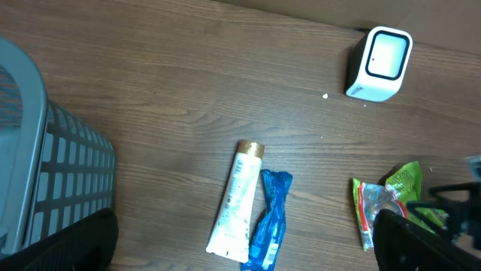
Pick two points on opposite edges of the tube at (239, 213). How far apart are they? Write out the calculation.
Real size ~ 21.0 cm
Edges: (226, 257), (261, 144)
Apparent size = sqrt((261 - 226)**2 + (257 - 144)**2) = 118 px
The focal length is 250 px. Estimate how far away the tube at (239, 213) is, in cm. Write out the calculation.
Depth = focal length * real size / apparent size = 250 * 21.0 / 118 = 44.5 cm
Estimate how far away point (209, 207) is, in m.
0.46
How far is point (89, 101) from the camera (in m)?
0.48
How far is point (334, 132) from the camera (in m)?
0.51
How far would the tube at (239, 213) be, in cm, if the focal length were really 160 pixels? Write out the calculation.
Depth = focal length * real size / apparent size = 160 * 21.0 / 118 = 28.5 cm
